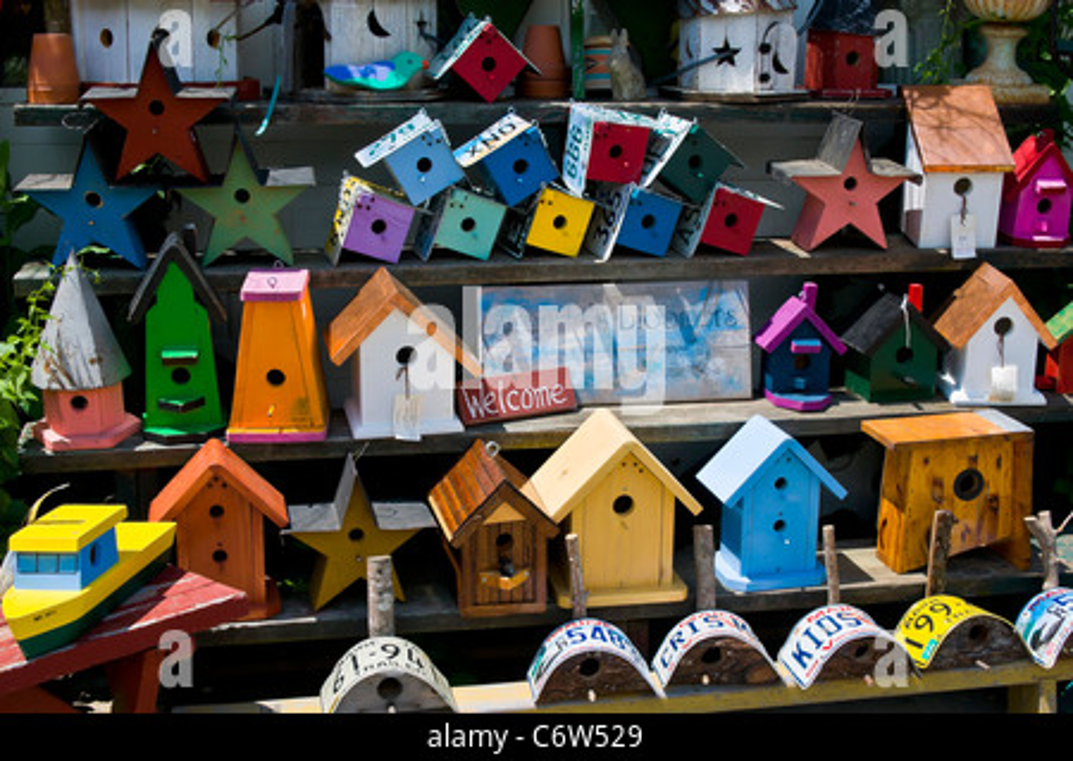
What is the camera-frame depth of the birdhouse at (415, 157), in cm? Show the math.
Edges: (363, 168), (438, 119)
True span across the view: about 27.8 cm
Span in the image = sqrt((438 - 363)^2 + (168 - 119)^2) = 90 px
Focal length: about 1370 px
Distance = focal length * true span / span in the image = 1370 * 27.8 / 90 = 423.2 cm
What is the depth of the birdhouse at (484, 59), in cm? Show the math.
Edges: (429, 72), (539, 72)
True span across the view: about 34.6 cm
Span in the image = 539 - 429 = 110 px
Distance = focal length * true span / span in the image = 1370 * 34.6 / 110 = 430.9 cm
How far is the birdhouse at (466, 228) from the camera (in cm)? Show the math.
Edges: (421, 224), (503, 223)
True span across the view: about 26.1 cm
Span in the image = sqrt((503 - 421)^2 + (224 - 223)^2) = 82 px
Distance = focal length * true span / span in the image = 1370 * 26.1 / 82 = 436.1 cm
